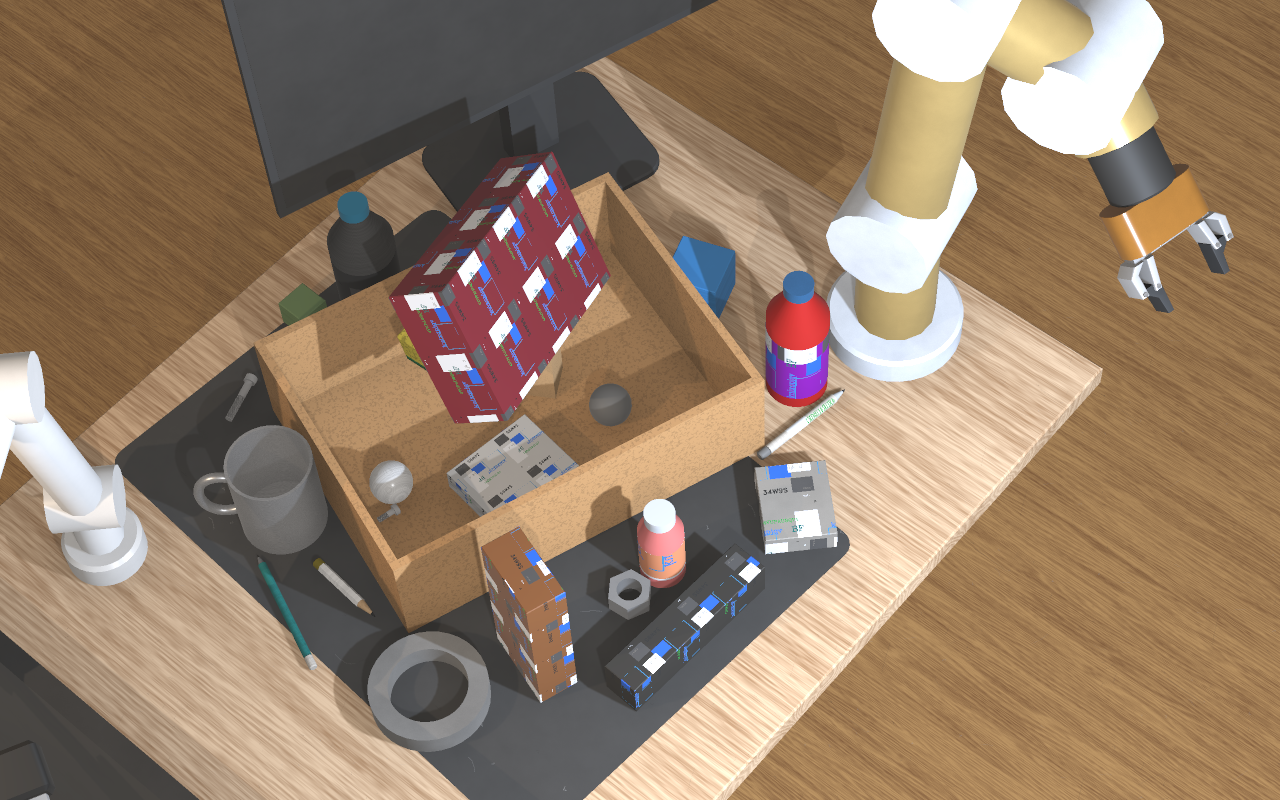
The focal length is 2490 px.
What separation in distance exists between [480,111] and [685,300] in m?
0.31

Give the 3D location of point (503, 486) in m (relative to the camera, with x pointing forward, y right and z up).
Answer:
(2.435, -0.133, -0.085)

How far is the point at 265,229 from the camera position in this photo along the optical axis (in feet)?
12.42

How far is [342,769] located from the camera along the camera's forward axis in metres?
2.31

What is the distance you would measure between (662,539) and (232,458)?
1.390ft

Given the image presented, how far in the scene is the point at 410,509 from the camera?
245.6cm

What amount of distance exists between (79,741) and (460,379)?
1.654 ft

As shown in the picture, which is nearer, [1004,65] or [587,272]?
[1004,65]

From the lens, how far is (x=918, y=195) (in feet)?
7.56

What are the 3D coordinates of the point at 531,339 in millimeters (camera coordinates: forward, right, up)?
(2379, -104, 58)

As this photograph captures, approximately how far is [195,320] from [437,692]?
148.3 centimetres

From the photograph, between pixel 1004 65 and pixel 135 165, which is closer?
pixel 1004 65

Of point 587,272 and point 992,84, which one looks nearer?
point 587,272

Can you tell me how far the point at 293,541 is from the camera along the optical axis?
2421mm

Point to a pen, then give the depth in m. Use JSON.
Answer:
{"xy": [286, 614], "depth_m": 2.390}

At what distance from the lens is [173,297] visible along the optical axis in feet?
12.21

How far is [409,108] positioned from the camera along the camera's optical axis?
98.47 inches

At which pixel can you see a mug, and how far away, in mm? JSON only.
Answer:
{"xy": [271, 489], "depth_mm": 2474}

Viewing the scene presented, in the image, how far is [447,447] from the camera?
8.182 feet
